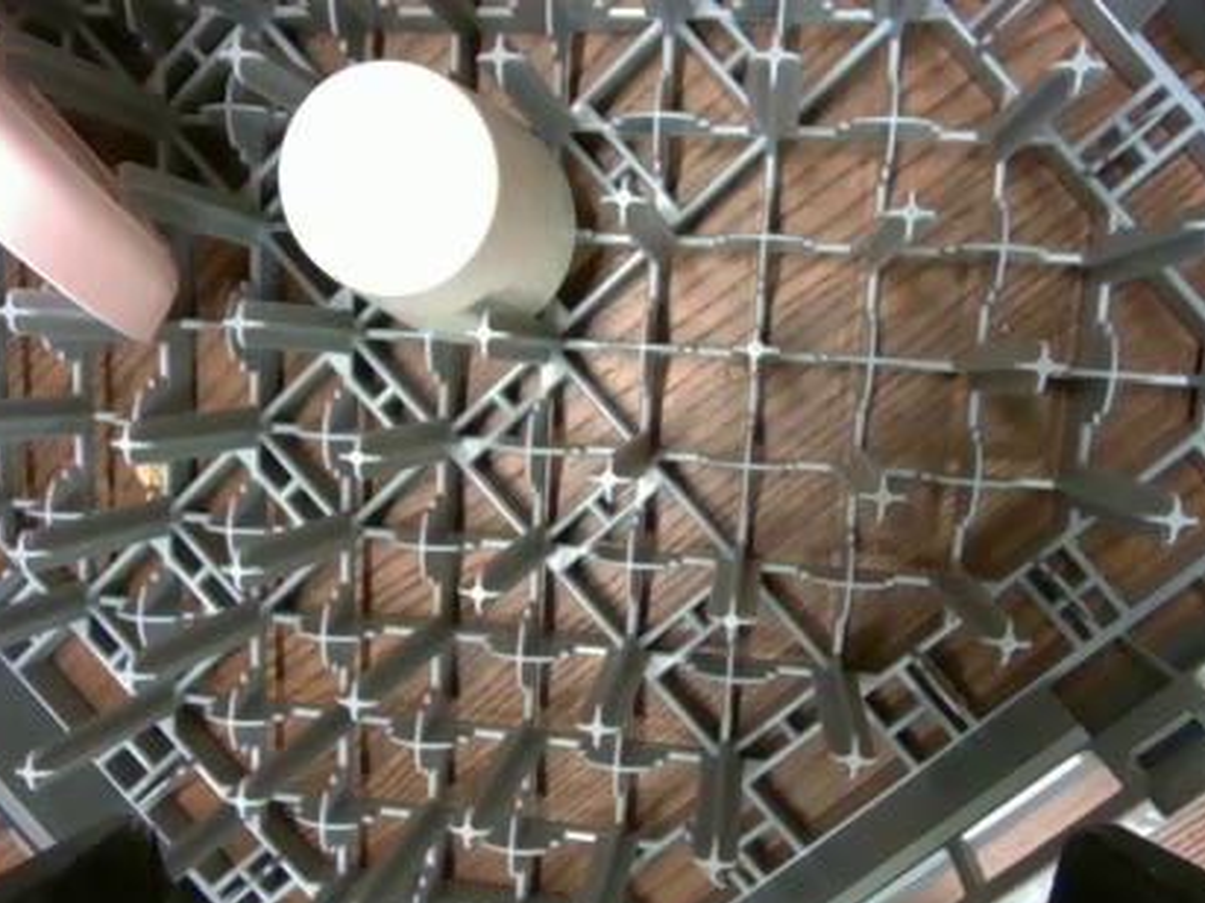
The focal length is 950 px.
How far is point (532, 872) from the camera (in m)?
0.374
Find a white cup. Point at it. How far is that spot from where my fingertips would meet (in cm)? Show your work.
Where the fingertips would meet: pixel (606, 873), depth ≈ 9.5 cm
White cup: pixel (423, 189), depth ≈ 23.8 cm
Ahead = object depth - fingertip depth = 23.8 - 9.5 = 14.3 cm
Right of the fingertips ≈ -4.6 cm
Down from the fingertips ≈ -11.9 cm
Total distance = √(ahead² + right² + down²) = √(14.3² + (-4.6)² + (-11.9)²) = 19.2 cm
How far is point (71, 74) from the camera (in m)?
0.298
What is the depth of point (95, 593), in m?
0.382
